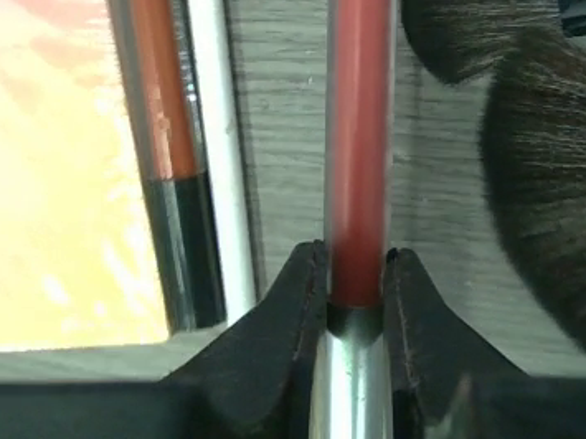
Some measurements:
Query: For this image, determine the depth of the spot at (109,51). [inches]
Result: Approx. 6.8 inches.
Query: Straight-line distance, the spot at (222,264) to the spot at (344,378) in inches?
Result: Approx. 2.2 inches.
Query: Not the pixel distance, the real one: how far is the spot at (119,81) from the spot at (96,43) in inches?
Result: Approx. 0.4 inches.
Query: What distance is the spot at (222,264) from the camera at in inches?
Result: Approx. 7.2 inches.
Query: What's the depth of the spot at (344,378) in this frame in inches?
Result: Approx. 5.4 inches.
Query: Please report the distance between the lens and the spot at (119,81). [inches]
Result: Approx. 6.8 inches.
